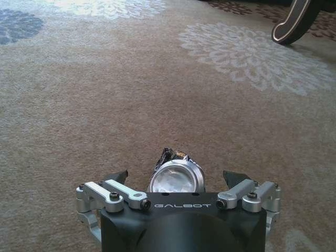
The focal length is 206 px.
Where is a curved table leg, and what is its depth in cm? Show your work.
Location: (294, 22)
Edges: (288, 13), (310, 28)
Apparent size = √((310 − 288)² + (28 − 13)²) = 27 px
Actual size ≈ 7.6 cm
Distance = focal length × actual size / apparent size = 206 × 7.6 / 27 = 58.0 cm
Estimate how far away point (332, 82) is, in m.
0.52
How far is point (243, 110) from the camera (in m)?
0.38
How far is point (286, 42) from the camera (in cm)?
67.1
